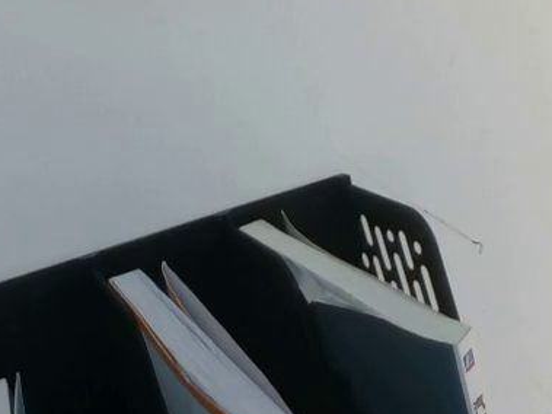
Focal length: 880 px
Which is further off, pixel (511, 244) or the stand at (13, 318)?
pixel (511, 244)
